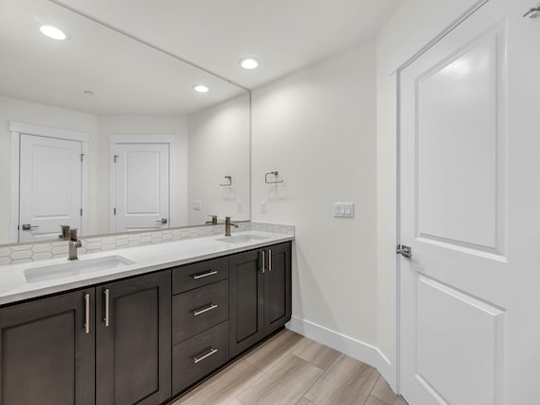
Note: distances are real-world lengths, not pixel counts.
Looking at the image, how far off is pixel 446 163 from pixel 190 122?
1.95 metres

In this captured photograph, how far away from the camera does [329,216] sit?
2.16 meters

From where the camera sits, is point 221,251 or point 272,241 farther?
point 272,241

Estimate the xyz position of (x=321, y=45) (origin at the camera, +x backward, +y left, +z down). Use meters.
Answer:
(-2.01, -0.41, -1.26)

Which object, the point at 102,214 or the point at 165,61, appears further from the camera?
the point at 165,61

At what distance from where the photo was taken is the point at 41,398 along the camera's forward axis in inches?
39.0

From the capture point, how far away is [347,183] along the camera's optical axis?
81.0 inches

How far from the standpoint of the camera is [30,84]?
1.39 meters

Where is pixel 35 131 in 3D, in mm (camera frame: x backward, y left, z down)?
(-1395, 1393, -421)

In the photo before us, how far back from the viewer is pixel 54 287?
1012 mm

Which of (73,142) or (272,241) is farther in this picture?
(272,241)

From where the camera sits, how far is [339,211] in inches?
82.3

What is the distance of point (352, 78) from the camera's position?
2042 millimetres

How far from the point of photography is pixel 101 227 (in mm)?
1700

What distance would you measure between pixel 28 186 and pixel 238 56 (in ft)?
5.88

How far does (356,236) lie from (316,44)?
5.12ft

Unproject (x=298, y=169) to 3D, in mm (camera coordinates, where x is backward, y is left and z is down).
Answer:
(-2353, -268, -309)

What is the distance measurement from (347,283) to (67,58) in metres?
2.60

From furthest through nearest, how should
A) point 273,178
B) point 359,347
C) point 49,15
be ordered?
point 273,178, point 359,347, point 49,15

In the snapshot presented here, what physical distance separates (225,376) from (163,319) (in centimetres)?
71

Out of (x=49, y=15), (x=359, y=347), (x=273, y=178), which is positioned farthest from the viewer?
(x=273, y=178)

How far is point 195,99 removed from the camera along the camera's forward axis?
2.29 meters

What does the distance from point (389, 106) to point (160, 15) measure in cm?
164
